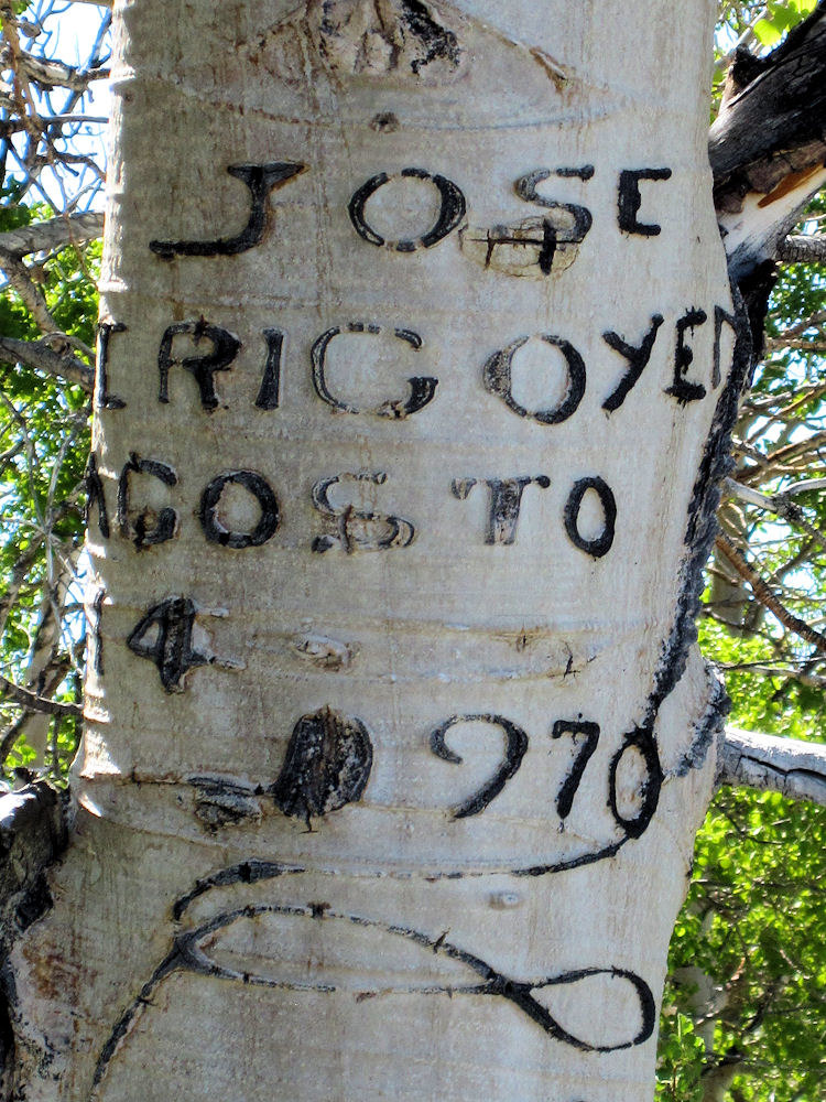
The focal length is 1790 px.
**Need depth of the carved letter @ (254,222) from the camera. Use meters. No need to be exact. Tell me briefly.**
In this image, the depth of the carved letter @ (254,222) is roughly 0.88 m.

